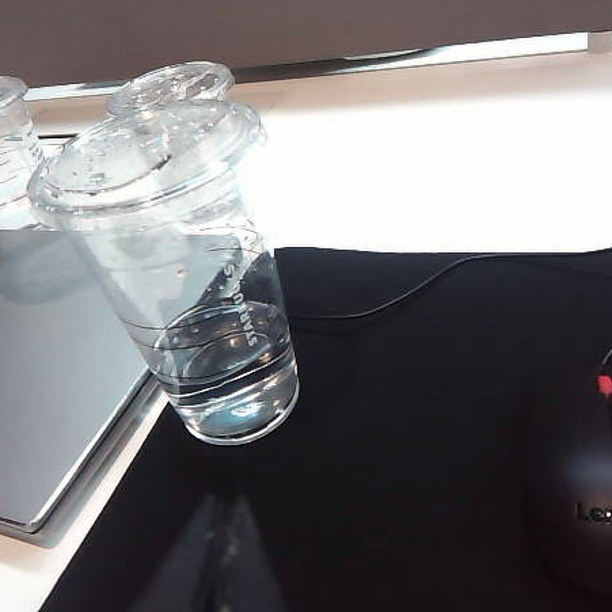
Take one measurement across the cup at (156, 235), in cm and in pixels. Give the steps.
Physical span: about 14.2 cm
Edge pixels: (139, 111), (181, 417)
Apparent span = sqrt((181 - 139)^2 + (417 - 111)^2) = 309 px
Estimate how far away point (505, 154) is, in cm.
48.4
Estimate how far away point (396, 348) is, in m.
0.33
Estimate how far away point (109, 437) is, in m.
0.32
